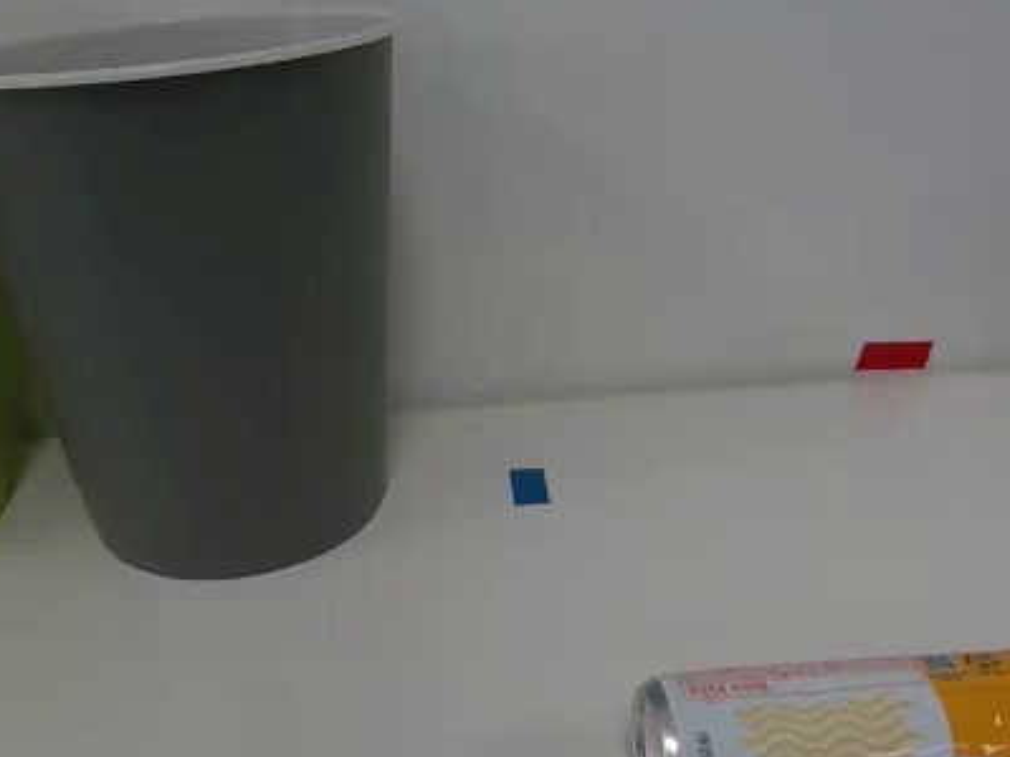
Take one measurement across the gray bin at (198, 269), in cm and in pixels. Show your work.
True span ~ 27.2 cm
Edges: (147, 27), (199, 576)
Apparent span = sqrt((199 - 147)**2 + (576 - 27)**2) = 551 px
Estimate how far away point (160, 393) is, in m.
0.412
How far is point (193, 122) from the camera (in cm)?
34.6
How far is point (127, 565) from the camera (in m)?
0.489
